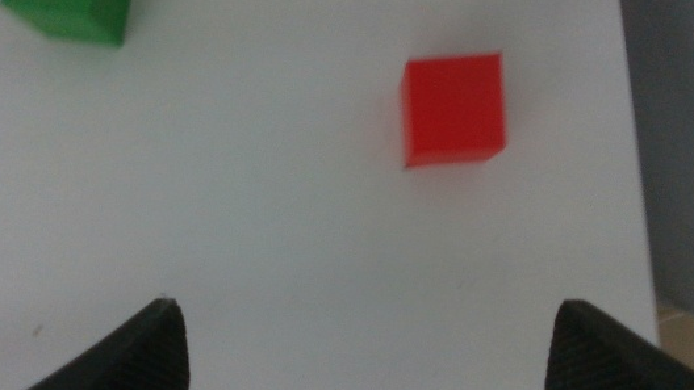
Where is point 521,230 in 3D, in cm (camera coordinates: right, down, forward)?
(10.1, 2.1, 35.1)

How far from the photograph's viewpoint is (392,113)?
0.359 meters

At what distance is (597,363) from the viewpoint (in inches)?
3.95

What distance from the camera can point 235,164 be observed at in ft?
1.173

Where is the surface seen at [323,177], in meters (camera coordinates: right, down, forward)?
(-0.014, -0.010, 0.356)

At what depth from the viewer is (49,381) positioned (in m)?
0.083

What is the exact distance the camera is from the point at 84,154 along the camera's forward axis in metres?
0.361

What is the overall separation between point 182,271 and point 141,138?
85 mm

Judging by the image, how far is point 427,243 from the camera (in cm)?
35.1

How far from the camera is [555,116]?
0.357m

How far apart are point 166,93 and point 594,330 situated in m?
0.314

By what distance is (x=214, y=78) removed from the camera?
14.30 inches

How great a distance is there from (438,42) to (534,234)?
12.8cm

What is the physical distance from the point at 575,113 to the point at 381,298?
15.8 cm

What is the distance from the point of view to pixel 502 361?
0.345 m

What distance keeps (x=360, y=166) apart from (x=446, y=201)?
2.15 inches

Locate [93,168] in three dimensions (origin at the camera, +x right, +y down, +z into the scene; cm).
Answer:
(-15.5, -1.6, 36.0)

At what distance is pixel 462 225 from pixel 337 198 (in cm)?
7.5
